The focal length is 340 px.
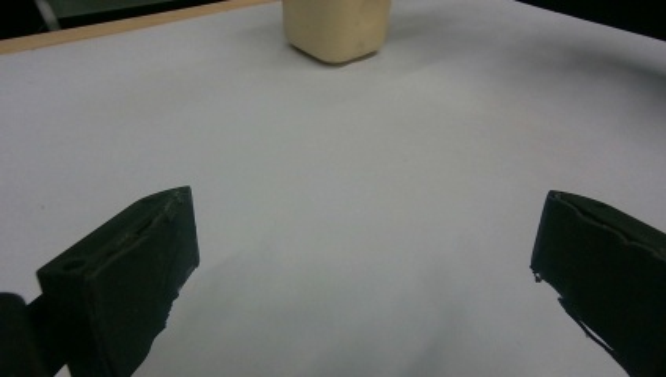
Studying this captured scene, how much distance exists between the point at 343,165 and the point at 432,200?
0.199 ft

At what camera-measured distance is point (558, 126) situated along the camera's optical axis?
277 millimetres

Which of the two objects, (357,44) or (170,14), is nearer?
(357,44)

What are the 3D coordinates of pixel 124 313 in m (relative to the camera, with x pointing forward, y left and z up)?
(0.060, 0.037, -0.022)

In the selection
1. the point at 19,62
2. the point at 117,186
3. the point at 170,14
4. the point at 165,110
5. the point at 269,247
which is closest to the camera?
the point at 269,247

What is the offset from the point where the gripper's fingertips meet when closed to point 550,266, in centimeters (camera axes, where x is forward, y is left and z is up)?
(-3.1, -4.3, -1.1)

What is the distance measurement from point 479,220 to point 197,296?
0.156 m

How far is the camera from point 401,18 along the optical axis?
441 millimetres

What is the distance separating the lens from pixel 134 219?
0.226 feet

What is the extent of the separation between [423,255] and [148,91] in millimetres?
245

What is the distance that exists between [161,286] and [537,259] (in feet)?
0.294

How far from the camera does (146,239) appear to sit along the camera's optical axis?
0.066 m

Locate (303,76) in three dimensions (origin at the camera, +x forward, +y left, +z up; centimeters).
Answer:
(30.9, 2.7, 10.2)

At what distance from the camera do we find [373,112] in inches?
10.77

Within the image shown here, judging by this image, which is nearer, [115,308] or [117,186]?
[115,308]

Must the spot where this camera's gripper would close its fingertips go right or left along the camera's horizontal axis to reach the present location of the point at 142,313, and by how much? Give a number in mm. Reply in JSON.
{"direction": "left", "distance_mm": 46}

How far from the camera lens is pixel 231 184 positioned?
204 millimetres

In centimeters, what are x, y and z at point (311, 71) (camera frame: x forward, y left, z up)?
(31.7, 2.0, 10.9)

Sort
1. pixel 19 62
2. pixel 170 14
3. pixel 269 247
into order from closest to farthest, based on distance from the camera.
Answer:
pixel 269 247, pixel 19 62, pixel 170 14

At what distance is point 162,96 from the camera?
0.269 metres

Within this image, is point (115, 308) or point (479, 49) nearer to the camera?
point (115, 308)

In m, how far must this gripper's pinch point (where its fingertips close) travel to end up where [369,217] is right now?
0.081

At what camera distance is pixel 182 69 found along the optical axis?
11.94 inches

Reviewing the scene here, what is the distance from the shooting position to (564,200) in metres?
0.079

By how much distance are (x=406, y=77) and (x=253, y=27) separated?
188mm

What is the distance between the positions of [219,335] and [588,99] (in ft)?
1.191

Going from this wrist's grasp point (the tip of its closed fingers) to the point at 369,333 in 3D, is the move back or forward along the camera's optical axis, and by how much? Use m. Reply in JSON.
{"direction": "forward", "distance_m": 0.033}
